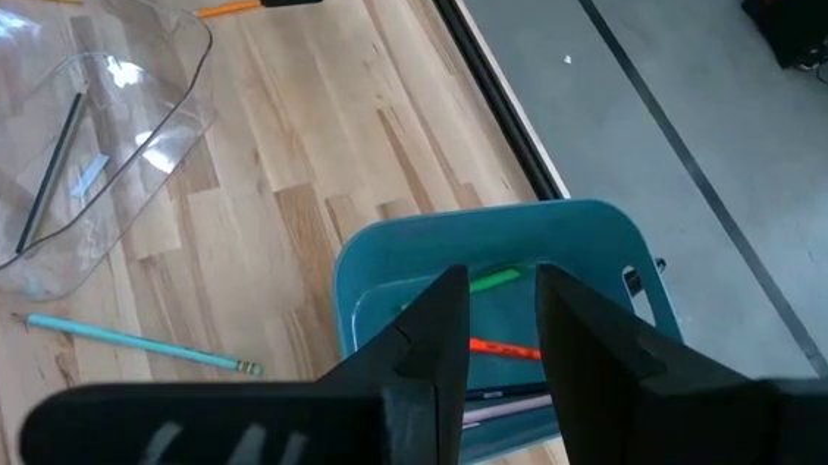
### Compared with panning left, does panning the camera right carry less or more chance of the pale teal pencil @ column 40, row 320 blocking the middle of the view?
Less.

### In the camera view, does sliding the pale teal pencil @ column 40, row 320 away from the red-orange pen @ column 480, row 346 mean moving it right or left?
Left.

